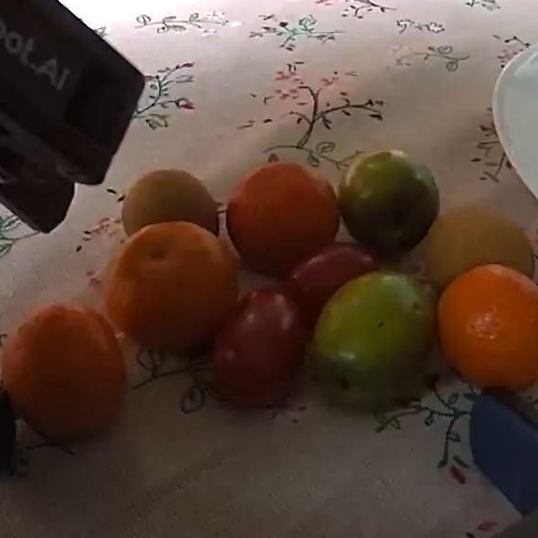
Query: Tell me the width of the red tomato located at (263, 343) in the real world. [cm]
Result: I'd say 2.0 cm.
